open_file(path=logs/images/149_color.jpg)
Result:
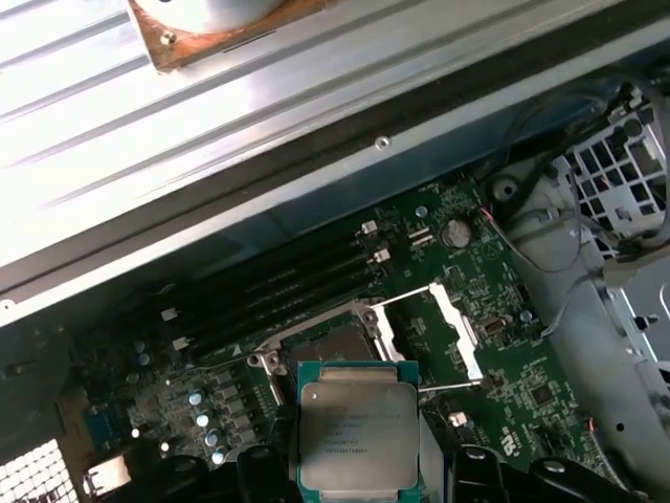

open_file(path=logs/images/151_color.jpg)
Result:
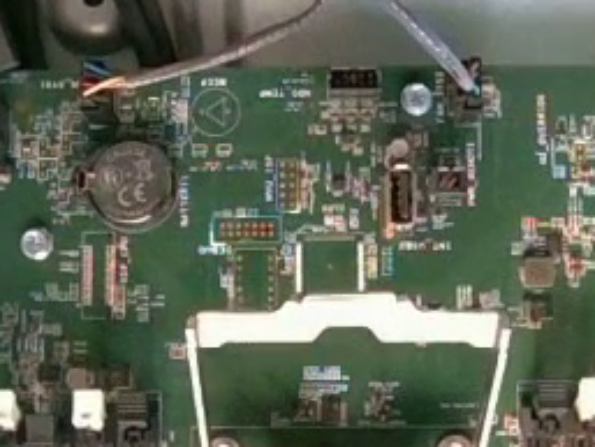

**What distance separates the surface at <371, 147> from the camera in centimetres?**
23.1 centimeters

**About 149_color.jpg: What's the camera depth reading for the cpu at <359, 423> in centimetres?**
14.7 centimeters

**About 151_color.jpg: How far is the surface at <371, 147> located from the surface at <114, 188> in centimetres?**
6.4 centimeters

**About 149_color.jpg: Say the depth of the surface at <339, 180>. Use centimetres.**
14.4 centimeters

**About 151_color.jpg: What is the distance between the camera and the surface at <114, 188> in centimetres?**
22.4 centimeters

